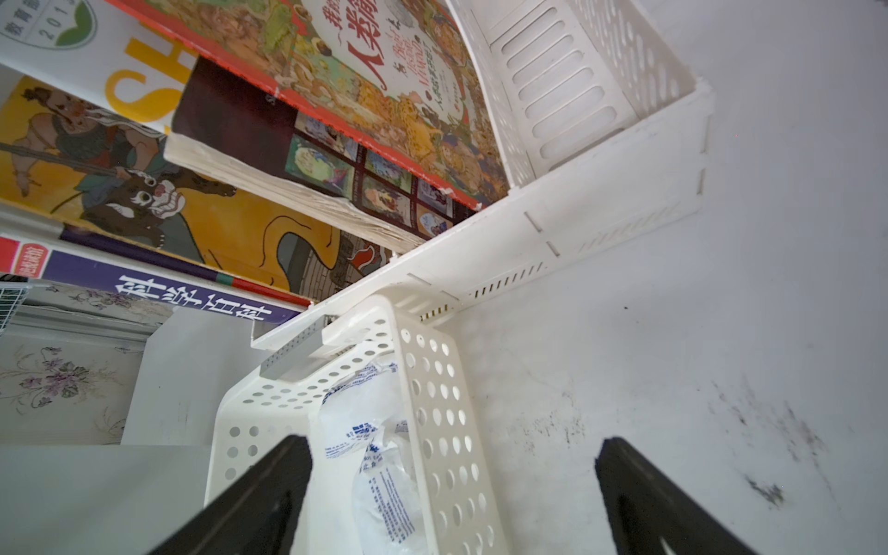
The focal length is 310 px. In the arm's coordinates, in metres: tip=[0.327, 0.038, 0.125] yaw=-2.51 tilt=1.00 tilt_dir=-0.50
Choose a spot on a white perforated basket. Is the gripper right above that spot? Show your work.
White perforated basket: pixel (266, 409)
Spot straight below the gripper: (560, 436)
Gap right in the image ≈ -0.237 m
Gap up in the image ≈ 0.013 m
Image right, in the arm's axes = (cos(yaw), sin(yaw)) = (cos(-2.51), sin(-2.51)) = (-0.807, -0.590)
Image up, in the arm's axes = (-sin(yaw), cos(yaw)) = (0.590, -0.807)
Move = gap right · image right + gap up · image up = -0.237 · (-0.807, -0.590) + 0.013 · (0.590, -0.807) = (0.199, 0.129) m
New position = tip + move = (0.327, 0.038) + (0.199, 0.129) = (0.526, 0.167) m
Distance to move = √(0.199² + 0.129²) = 0.237 m
Lined up (within 0.02 m)? 0.237 ≥ 0.02, so no
